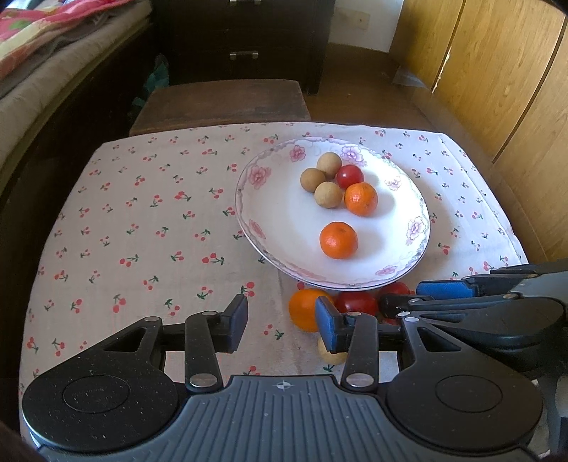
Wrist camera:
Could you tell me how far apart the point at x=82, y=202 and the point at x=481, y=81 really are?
about 103.7 cm
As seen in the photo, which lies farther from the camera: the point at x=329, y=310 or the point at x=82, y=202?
the point at x=82, y=202
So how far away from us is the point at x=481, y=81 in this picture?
about 55.8 cm
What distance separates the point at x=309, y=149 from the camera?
about 28.6 cm
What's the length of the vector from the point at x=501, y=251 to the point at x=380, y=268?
about 19.2 cm
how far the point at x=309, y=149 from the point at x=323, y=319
about 21.5 cm
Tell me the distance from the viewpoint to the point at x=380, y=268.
about 21.6 cm
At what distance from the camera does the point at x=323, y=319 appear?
about 12.3 cm
